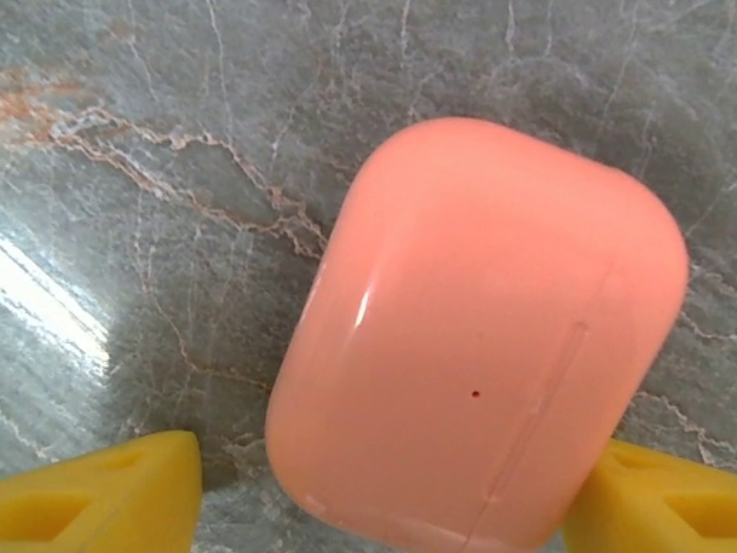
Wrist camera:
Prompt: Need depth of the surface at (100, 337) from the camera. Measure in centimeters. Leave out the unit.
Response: 8.8

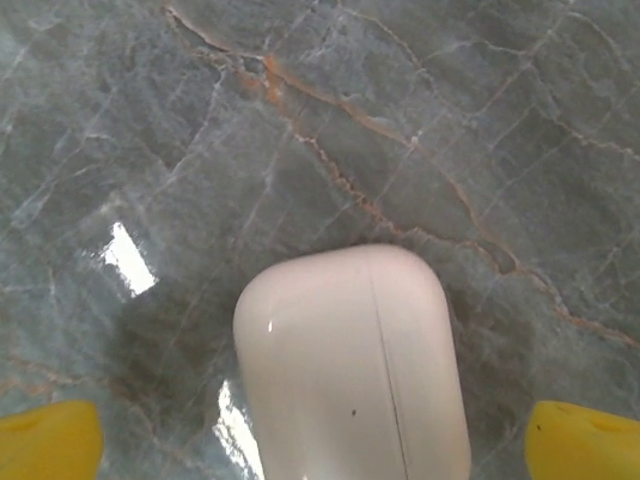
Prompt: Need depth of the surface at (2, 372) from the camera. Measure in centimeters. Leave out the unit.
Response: 11.2

